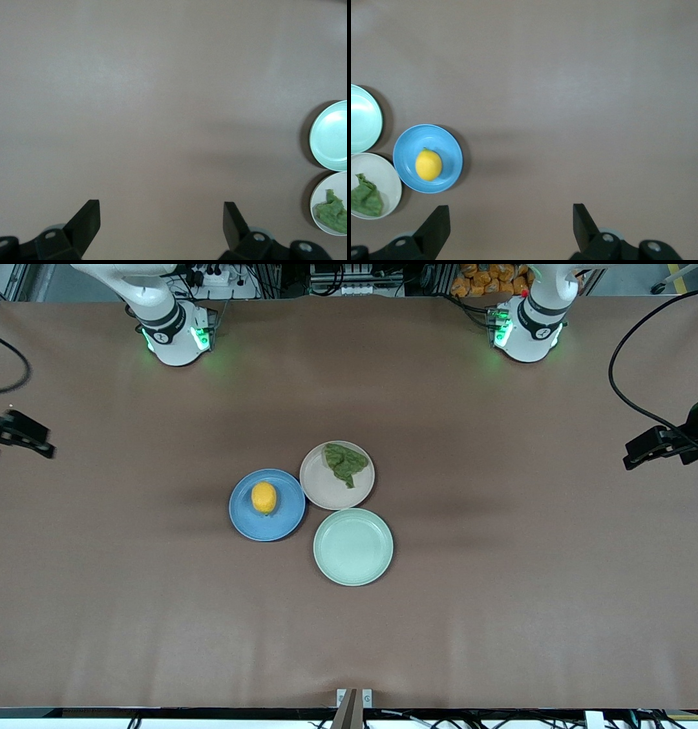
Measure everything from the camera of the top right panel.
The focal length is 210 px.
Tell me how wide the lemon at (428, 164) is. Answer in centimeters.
around 7.3 cm
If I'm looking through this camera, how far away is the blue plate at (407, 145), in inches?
around 23.5 in
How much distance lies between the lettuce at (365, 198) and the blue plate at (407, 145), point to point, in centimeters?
around 20.4 cm
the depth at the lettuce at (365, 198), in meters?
around 0.610 m
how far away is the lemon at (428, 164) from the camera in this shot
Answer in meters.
around 0.550 m
